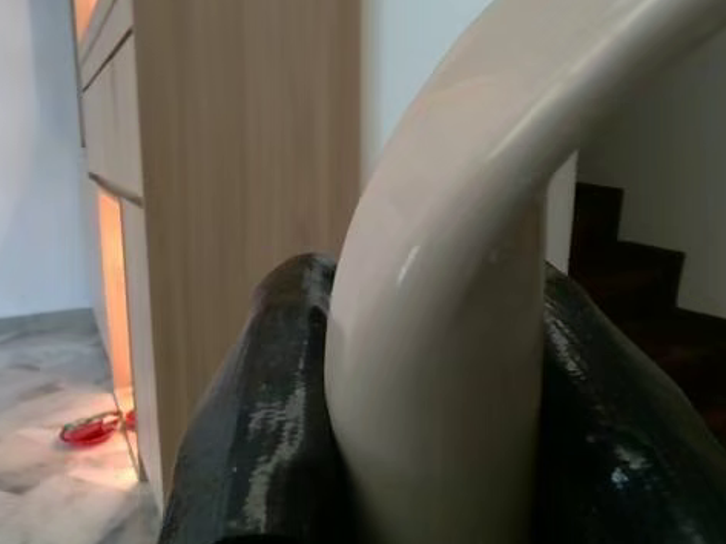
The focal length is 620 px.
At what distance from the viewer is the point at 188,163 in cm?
107.0

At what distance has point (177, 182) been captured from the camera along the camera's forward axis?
1.070 m

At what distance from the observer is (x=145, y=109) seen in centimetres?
102.4

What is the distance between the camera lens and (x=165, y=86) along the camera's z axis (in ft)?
3.380

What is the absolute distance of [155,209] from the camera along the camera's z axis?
1065 millimetres

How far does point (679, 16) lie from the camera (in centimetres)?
7.6

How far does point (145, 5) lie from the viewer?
0.993 m

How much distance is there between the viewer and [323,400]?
0.221 ft
